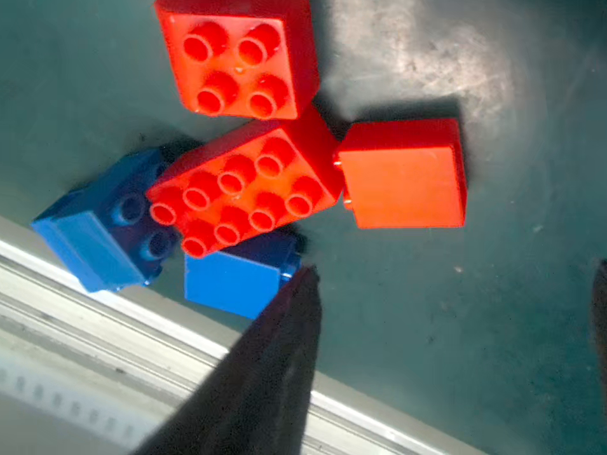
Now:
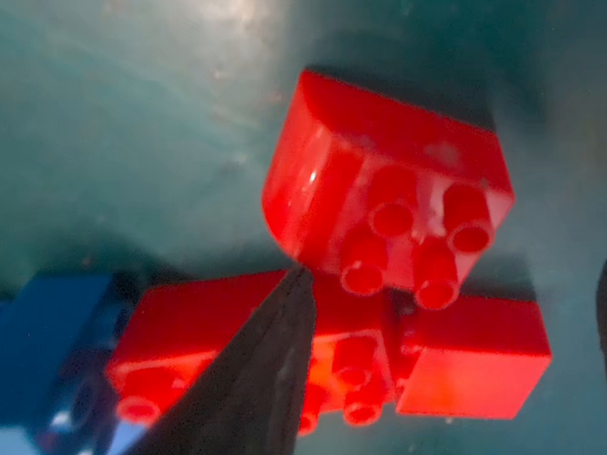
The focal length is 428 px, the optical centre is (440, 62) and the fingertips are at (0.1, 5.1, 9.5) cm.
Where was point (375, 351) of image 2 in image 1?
[288, 149]
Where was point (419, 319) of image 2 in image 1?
[342, 141]
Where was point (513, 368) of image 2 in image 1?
[427, 166]
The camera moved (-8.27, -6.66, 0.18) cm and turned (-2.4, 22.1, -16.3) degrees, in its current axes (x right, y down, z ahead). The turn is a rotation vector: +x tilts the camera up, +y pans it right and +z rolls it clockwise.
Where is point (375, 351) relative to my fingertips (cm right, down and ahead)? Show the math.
In image 1: (288, 149)
Lens distortion: small
Without the rotation = (288, 149) rotated by (2.4, -22.1, 16.3) degrees = (40, 66)
Disparity in x = 40 - 375 = -335 px
Pixels from centre = 40 - 440 = -400 px
Depth = (focal length * move right - pixels from centre * move ahead) / disparity = (428 * (-8.27) - (-400) * 0.18) / (-335) = (-3539.56 - (-72)) / (-335) = -3467.56 / (-335) = 10.4 cm
Right of the camera: about -1.6 cm
Down from the camera: about 6.6 cm
Offset = (right, down, depth) - fingertips = (-1.6, 6.6, 10.4) - (0.1, 5.1, 9.5) = (-1.7, 1.5, 0.9) cm
Between the fingers? maybe
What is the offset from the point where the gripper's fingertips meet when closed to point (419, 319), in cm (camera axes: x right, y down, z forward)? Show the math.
In image 1: (342, 141)
Lens distortion: small
Without the rotation = (342, 141) rotated by (2.4, -22.1, 16.3) degrees = (123, 73)
Disparity in x = 123 - 419 = -296 px
Pixels from centre = 123 - 440 = -317 px
Depth = (focal length * move right - pixels from centre * move ahead) / disparity = (428 * (-8.27) - (-317) * 0.18) / (-296) = (-3539.56 - (-57.06)) / (-296) = -3482.5 / (-296) = 11.8 cm
Right of the camera: about -0.6 cm
Down from the camera: about 6.6 cm
Offset = (right, down, depth) - fingertips = (-0.6, 6.6, 11.8) - (0.1, 5.1, 9.5) = (-0.7, 1.5, 2.3) cm
Between the fingers? no
